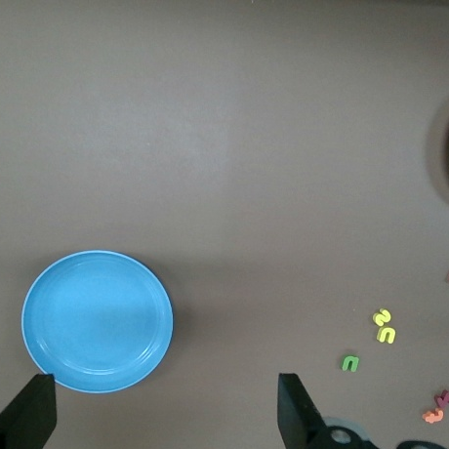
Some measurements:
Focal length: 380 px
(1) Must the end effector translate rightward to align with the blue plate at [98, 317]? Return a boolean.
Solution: false
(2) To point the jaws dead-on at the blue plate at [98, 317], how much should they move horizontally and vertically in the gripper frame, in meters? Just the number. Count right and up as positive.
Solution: (-0.120, -0.079)
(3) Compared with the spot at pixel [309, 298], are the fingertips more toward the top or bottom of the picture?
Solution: bottom
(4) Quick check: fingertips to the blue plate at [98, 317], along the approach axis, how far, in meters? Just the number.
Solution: 0.354
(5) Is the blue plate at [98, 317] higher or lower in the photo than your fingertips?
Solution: higher
